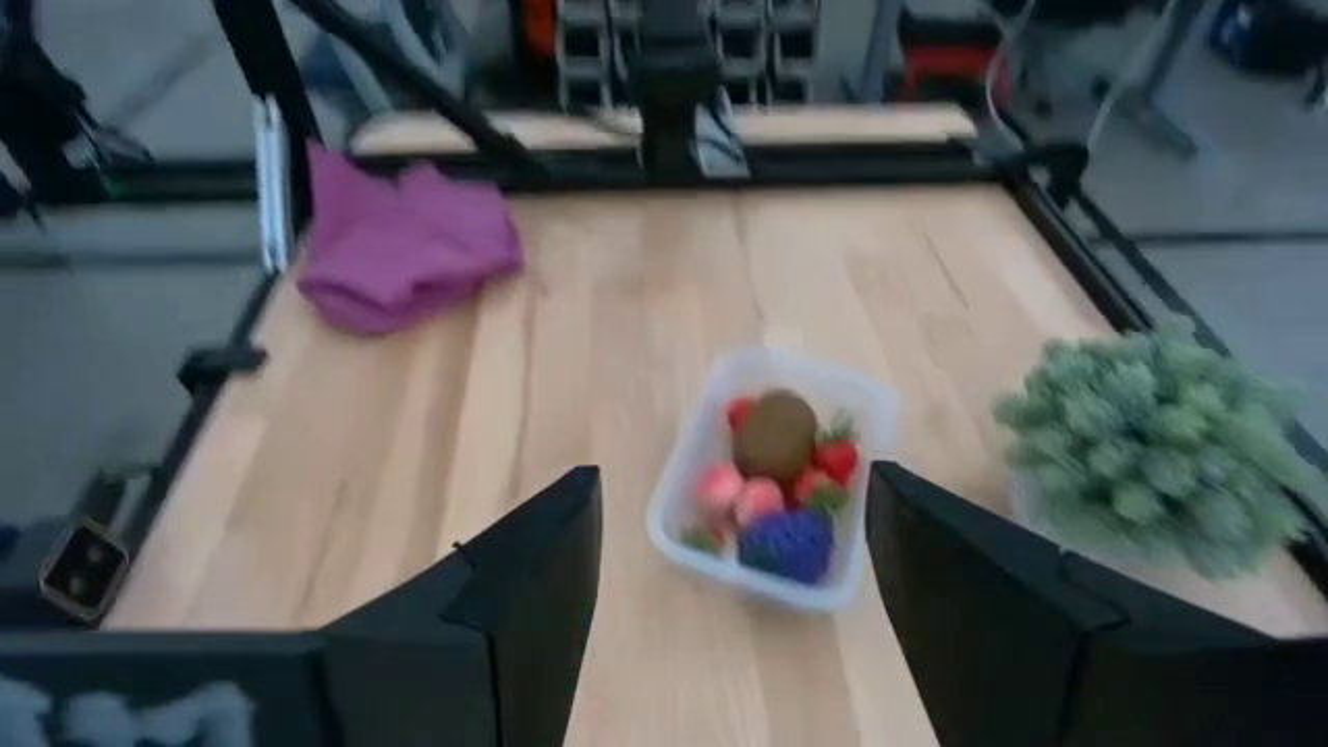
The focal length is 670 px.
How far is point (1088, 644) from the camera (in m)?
0.057
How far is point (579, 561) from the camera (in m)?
0.088
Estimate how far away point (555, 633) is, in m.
0.077
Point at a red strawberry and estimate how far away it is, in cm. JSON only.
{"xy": [735, 411], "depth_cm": 46.5}
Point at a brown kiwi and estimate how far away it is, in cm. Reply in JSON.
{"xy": [777, 432], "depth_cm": 42.9}
